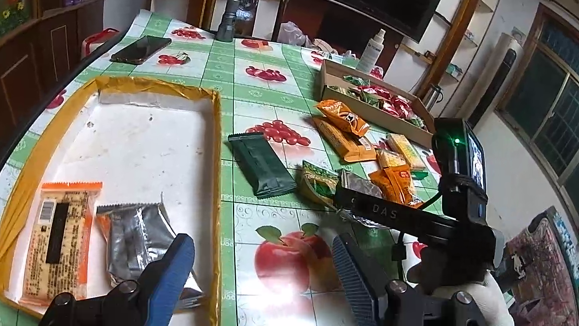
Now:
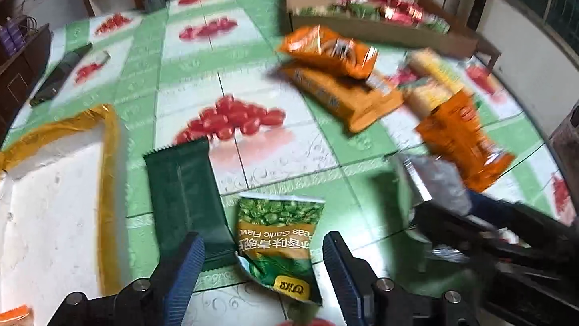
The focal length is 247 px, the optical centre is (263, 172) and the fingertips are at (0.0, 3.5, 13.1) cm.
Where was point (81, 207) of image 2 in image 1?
[175, 142]
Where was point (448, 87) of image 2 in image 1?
[406, 160]
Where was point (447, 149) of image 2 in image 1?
[384, 186]
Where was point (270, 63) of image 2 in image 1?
[305, 112]
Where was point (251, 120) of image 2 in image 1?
[292, 138]
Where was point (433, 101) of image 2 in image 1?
[391, 163]
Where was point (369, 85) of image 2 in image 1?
[360, 142]
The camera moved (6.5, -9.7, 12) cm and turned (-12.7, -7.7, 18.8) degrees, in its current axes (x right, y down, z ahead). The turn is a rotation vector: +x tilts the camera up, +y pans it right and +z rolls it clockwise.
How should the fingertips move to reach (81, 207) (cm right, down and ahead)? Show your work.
Same point in image 1: (175, 142)
Lens distortion: too large to triangulate
Depth by eye ~ 16.1 cm
Right of the camera ~ -14.9 cm
Down from the camera ~ 2.9 cm
From the fingertips = (right, down, depth) - fingertips = (-14.9, 2.9, 16.1) - (0.0, 3.5, 13.1) = (-14.9, -0.6, 3.0) cm
Between the fingers? no
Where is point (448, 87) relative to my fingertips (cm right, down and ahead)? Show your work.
Same point in image 1: (406, 160)
Lens distortion: too large to triangulate
Depth by eye ~ 19.6 cm
Right of the camera ~ 19.7 cm
Down from the camera ~ -9.1 cm
From the fingertips = (right, down, depth) - fingertips = (19.7, -9.1, 19.6) - (0.0, 3.5, 13.1) = (19.7, -12.6, 6.5) cm
Between the fingers? no
